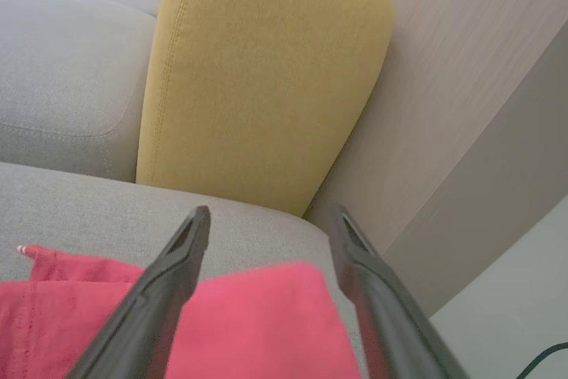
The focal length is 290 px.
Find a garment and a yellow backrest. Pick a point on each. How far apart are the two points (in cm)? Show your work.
Garment: pixel (43, 318), depth ~ 15.8 cm
Yellow backrest: pixel (270, 44), depth ~ 33.9 cm
Difference across the image ~ 27.5 cm
Depth difference = 33.9 - 15.8 = 18.1 cm
Distance = sqrt(difference across the image**2 + depth difference**2) = sqrt(27.5**2 + 18.1**2) = 32.9 cm
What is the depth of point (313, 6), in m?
0.33
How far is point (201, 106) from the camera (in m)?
0.37
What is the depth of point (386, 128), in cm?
41.5
